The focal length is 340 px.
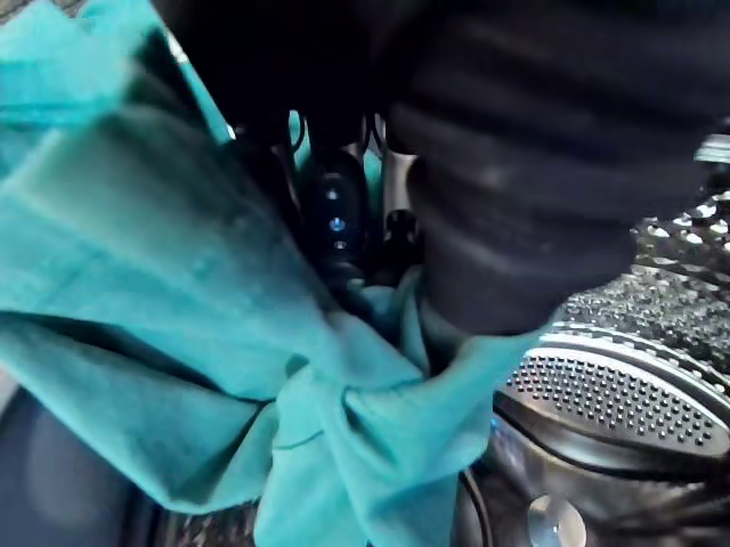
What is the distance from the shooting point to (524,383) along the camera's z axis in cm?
49.3

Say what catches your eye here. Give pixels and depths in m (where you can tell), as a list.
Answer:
- perforated drum (616,399): 0.446 m
- cloth (171,285)

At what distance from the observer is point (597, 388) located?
458 mm

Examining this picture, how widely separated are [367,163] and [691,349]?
49.9cm

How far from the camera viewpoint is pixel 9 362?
6.4 centimetres

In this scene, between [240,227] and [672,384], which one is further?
[672,384]

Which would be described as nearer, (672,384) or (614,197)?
(614,197)

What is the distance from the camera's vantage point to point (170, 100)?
76 millimetres

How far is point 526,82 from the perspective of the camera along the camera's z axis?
0.06 meters

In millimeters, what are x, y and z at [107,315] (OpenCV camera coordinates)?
(-56, 6, 73)

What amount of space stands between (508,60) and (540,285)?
39 mm

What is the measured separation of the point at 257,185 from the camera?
88 millimetres

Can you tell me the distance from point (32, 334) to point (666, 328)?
53.4 cm

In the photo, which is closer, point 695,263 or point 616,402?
point 695,263

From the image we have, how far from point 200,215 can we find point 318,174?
29 millimetres

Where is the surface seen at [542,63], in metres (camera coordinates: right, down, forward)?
(0.030, -0.039, 0.060)

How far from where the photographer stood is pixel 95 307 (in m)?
0.07

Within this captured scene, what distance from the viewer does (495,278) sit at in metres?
0.06
